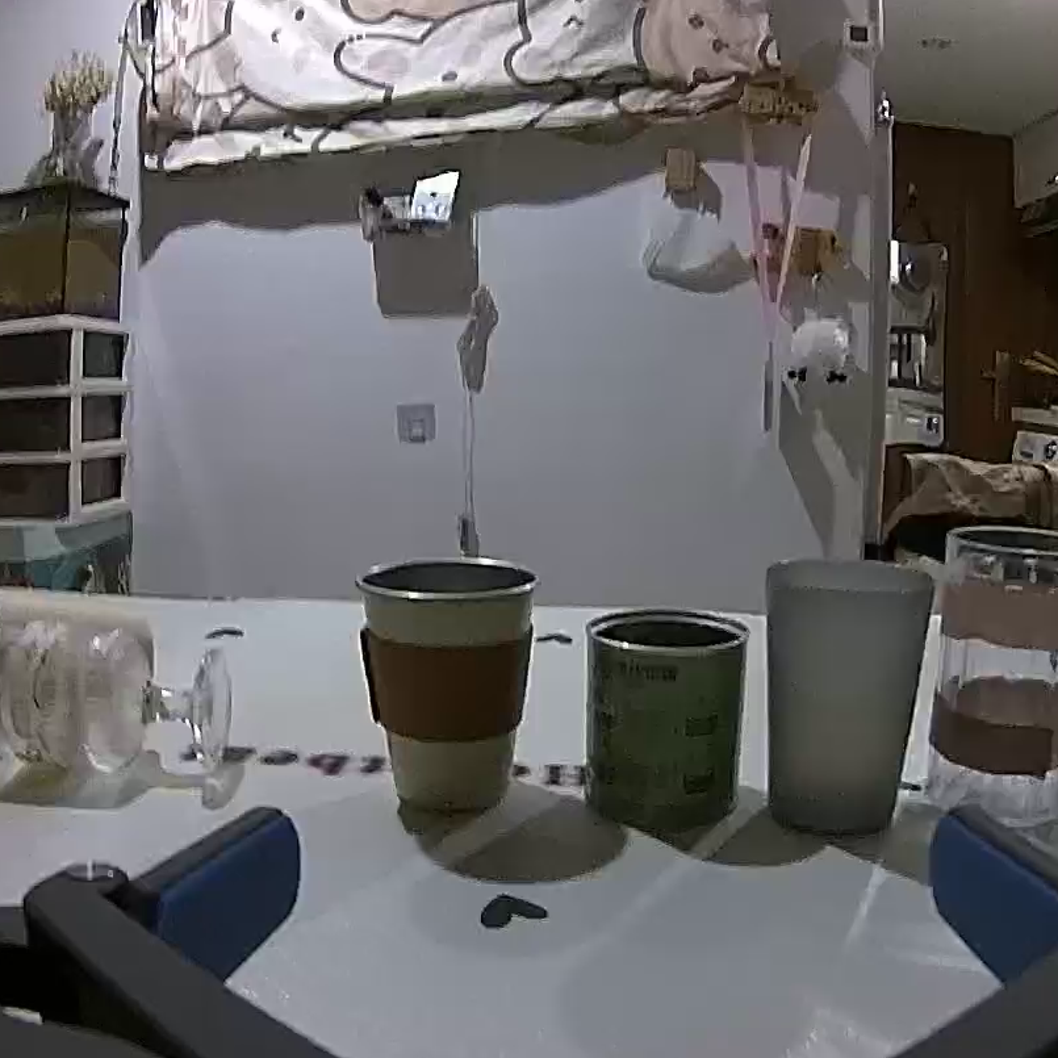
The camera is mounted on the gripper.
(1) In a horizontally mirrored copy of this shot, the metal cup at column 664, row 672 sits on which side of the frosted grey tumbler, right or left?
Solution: Right.
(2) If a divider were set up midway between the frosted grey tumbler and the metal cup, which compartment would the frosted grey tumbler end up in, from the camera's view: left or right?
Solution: Right.
